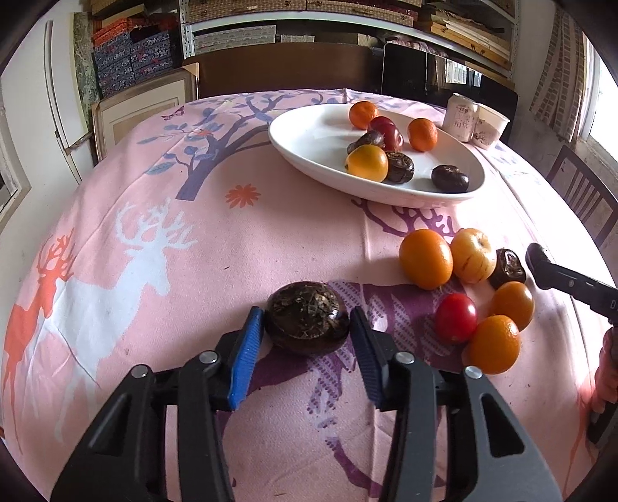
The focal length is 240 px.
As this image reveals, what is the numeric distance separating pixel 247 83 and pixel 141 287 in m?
1.101

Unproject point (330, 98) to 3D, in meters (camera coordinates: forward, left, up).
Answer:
(0.416, -0.052, 0.325)

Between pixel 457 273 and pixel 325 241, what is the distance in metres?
0.100

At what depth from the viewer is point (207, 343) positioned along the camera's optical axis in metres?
0.122

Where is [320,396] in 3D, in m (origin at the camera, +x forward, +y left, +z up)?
(0.106, -0.007, -0.073)

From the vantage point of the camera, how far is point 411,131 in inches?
10.12

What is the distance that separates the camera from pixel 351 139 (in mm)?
281

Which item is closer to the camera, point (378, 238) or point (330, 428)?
point (330, 428)

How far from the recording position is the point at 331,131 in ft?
0.967

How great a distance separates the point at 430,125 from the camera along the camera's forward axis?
245mm

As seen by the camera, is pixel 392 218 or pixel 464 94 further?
pixel 464 94

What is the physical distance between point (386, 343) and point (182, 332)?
114mm

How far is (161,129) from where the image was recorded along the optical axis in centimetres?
34.5

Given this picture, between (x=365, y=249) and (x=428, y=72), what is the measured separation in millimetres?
2764

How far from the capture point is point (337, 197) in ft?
0.675

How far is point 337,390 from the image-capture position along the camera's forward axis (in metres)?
0.109

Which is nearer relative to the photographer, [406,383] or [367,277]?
[406,383]

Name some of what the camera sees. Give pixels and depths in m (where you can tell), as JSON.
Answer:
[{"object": "dark water chestnut", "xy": [306, 323]}, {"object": "white oval plate", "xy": [309, 142], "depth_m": 0.266}, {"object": "small red plum", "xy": [456, 317], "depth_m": 0.111}, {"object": "tangerine", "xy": [426, 257], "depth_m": 0.133}, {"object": "yellow apple-like fruit", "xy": [473, 254], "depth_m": 0.133}]
